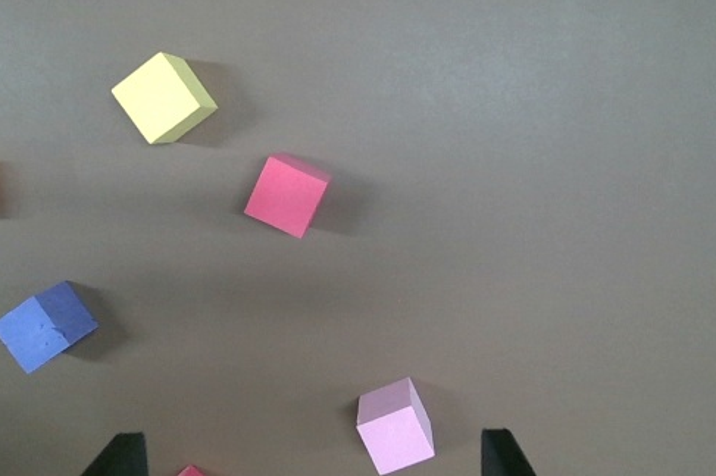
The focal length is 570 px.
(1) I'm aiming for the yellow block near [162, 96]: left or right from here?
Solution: left
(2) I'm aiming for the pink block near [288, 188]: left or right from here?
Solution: left
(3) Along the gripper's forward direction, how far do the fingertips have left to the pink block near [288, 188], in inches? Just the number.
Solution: 14.5
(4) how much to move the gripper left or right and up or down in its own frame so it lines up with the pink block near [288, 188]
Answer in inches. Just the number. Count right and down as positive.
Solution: (-1.8, -2.2)
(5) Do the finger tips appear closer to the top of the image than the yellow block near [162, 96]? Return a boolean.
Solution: false
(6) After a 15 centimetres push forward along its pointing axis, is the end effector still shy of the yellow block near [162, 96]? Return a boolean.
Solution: true
